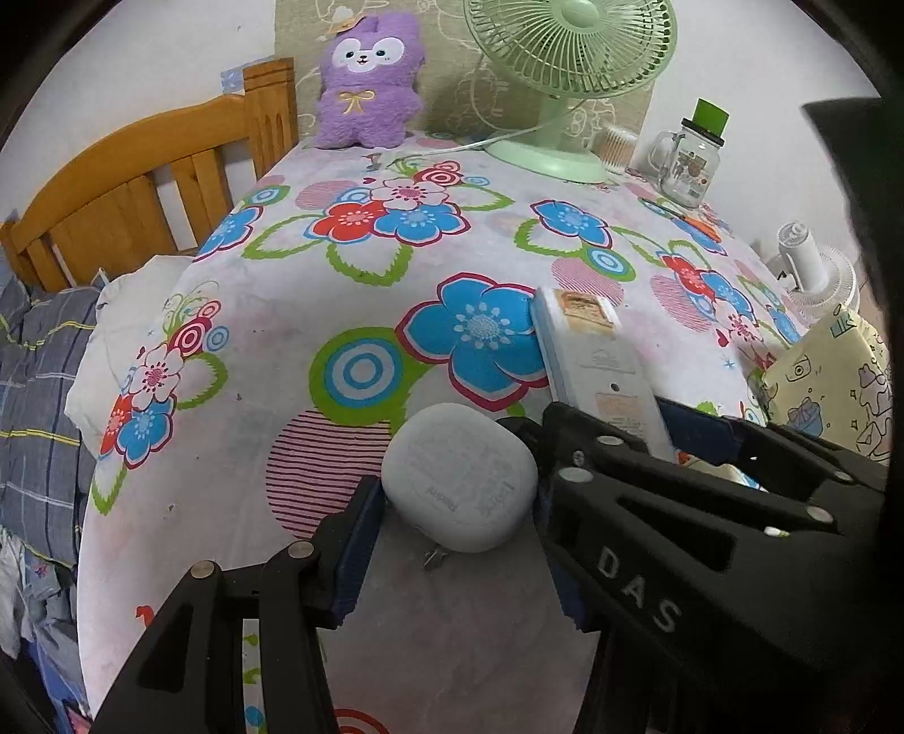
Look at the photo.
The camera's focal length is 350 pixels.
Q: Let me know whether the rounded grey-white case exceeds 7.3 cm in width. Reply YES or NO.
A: NO
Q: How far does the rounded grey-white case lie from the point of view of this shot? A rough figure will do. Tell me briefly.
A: Roughly 11 cm from the viewpoint.
